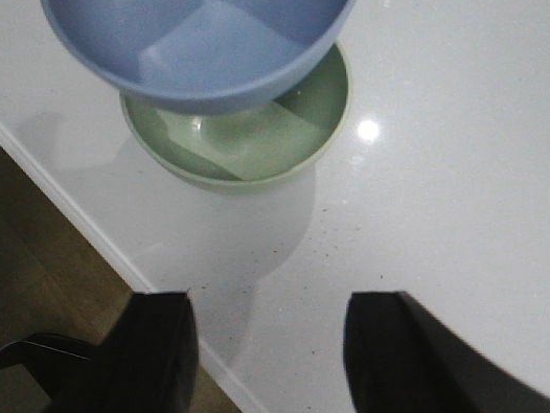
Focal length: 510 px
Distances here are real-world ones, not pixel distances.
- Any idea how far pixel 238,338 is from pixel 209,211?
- around 8.1 cm
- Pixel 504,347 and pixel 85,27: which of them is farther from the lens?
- pixel 504,347
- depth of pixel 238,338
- around 30.0 cm
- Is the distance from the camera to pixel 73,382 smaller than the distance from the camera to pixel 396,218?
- yes
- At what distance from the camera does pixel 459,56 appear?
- around 38.7 cm
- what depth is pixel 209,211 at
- around 32.8 cm
